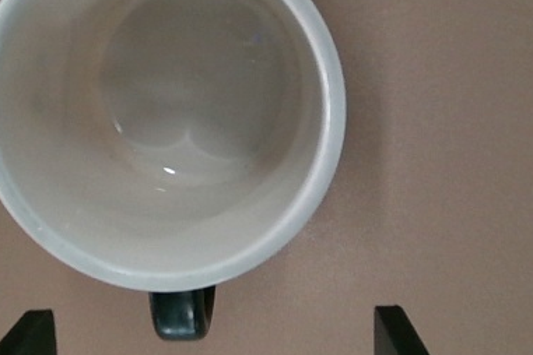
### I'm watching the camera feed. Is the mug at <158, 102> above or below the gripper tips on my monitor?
above

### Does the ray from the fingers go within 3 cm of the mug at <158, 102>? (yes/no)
no

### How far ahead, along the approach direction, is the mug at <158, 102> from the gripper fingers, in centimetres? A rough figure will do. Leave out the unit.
6

